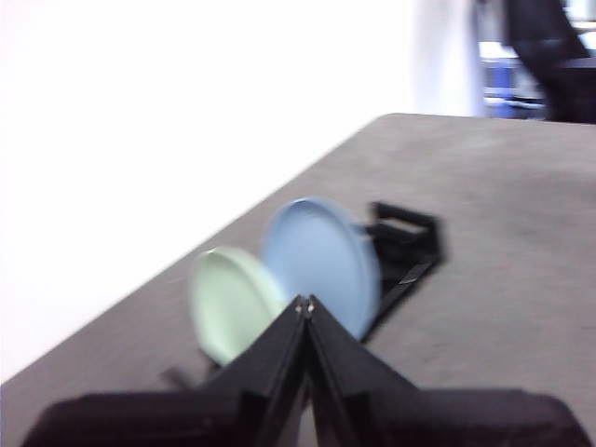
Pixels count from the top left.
What distance is the blue plate from the camera at? 21.5in
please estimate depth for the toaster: toaster not found
Give me the depth of pixel 117,333. 27.4in
Where along the depth axis is the green plate, counting from the camera? 19.9in
How far from pixel 121,213 is the rack near 409,247? 19.3in
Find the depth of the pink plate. not in the image
